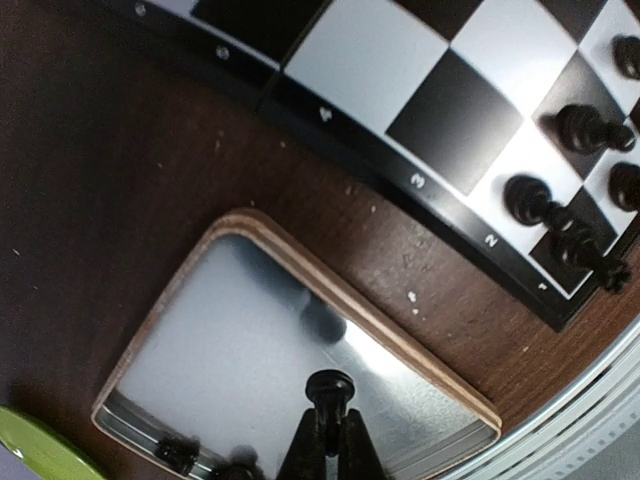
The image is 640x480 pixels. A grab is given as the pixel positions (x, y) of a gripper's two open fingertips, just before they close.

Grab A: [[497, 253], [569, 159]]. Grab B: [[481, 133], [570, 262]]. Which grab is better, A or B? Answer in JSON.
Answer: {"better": "A", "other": "blocked"}

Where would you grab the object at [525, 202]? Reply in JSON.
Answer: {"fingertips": [[505, 240], [559, 169]]}

